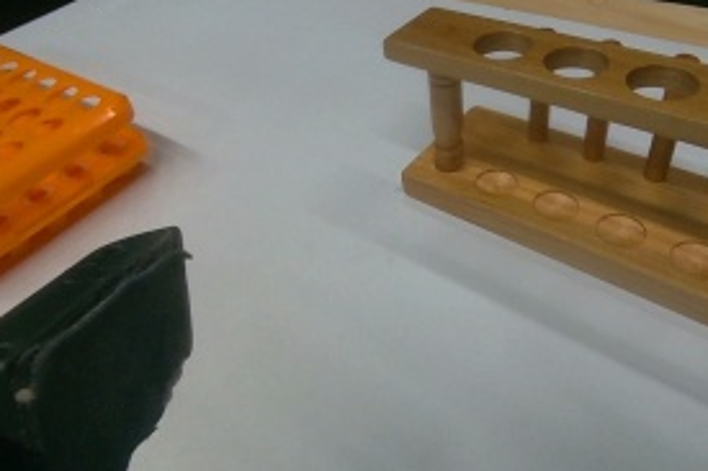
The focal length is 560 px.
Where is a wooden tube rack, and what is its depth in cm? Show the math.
Pixel: (647, 225)
Opposite edges: (642, 294), (687, 59)
Span in pixels = sqrt((687 - 642)^2 + (294 - 59)^2) = 239 px
True span ≈ 9.0 cm
Depth = focal length * true span / span in pixels = 560 * 9.0 / 239 = 21.1 cm
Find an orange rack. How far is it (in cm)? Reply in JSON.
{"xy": [1, 140], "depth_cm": 27.7}
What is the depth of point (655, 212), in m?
0.237
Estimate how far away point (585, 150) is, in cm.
26.3
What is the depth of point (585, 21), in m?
0.436
